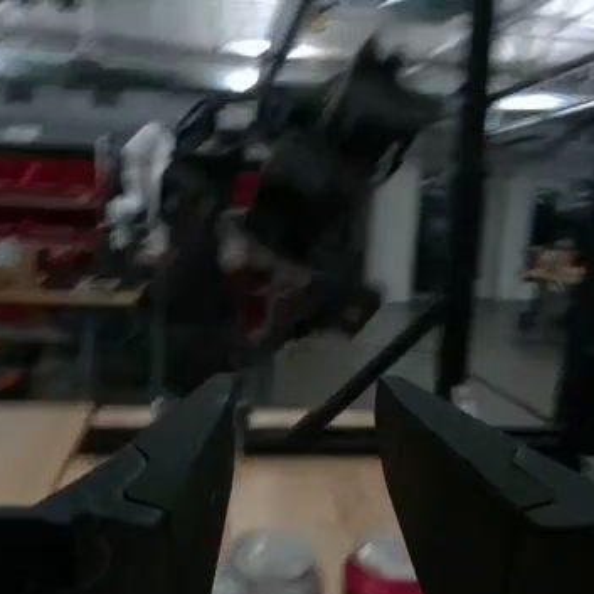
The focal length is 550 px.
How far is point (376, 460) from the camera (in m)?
0.776
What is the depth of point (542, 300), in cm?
467.1
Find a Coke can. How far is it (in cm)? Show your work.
Location: (275, 566)
Opposite edges: (231, 568), (315, 568)
Apparent size = 315 − 231 = 84 px
Real size ≈ 5.2 cm
Depth = focal length × real size ÷ apparent size = 550 × 5.2 ÷ 84 = 34.0 cm
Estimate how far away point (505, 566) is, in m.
0.063
